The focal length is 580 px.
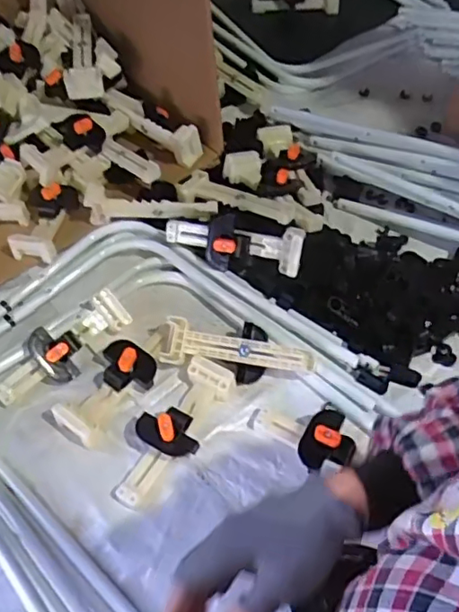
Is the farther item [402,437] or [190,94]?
[190,94]

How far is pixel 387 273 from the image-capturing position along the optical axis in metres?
0.82

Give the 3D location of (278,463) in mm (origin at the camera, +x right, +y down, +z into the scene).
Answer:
(58, 187, 692)

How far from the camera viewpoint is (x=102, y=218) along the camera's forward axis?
3.001 feet

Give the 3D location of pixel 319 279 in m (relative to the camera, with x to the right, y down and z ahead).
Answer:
(0.130, -0.038, 0.845)

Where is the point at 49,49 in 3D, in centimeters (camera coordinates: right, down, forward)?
(-31.6, -45.1, 103.1)

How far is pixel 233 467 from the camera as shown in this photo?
0.69 meters

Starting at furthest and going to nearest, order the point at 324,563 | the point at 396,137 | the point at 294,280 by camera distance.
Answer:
1. the point at 396,137
2. the point at 294,280
3. the point at 324,563

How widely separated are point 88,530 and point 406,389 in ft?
1.40

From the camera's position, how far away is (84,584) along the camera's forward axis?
0.61 meters

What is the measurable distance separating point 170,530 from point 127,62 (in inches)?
32.41

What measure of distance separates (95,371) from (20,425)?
11.6cm

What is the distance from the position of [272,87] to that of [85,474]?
32.41 inches

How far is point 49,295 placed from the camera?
2.765 feet

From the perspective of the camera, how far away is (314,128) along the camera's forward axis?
1026mm

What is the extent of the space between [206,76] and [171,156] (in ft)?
0.56

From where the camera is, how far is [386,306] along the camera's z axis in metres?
0.80

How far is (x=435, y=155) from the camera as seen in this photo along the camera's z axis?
883 millimetres

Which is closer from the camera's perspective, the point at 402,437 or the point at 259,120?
the point at 402,437

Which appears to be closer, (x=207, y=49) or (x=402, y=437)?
(x=402, y=437)

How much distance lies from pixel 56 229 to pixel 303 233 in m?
0.41

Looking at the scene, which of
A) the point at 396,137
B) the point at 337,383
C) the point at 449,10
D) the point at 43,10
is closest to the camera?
the point at 337,383

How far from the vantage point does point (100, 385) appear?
76.8cm
